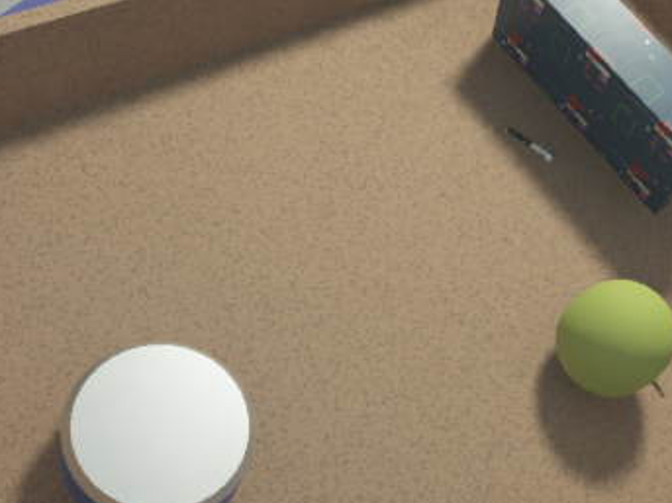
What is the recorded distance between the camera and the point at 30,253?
472 mm

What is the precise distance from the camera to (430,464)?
467 mm

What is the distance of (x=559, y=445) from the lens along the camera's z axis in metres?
0.49

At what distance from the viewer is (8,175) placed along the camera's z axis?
49.3 cm

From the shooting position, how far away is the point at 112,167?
512mm

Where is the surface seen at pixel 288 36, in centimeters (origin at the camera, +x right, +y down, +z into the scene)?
(-3.0, -14.0, 60.1)

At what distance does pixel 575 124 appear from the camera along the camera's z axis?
62.5cm

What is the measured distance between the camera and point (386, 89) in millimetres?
599

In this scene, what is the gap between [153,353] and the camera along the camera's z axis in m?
0.42

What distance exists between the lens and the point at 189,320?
475 millimetres
